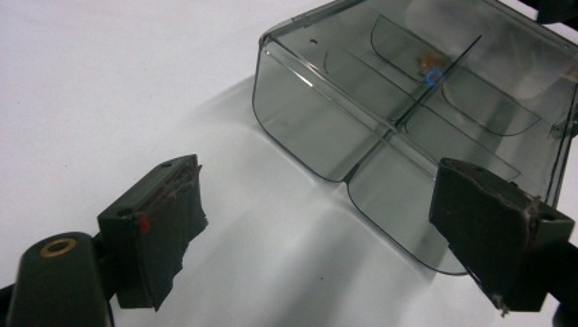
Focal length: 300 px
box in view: Y.
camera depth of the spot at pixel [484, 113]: 20.3 centimeters.
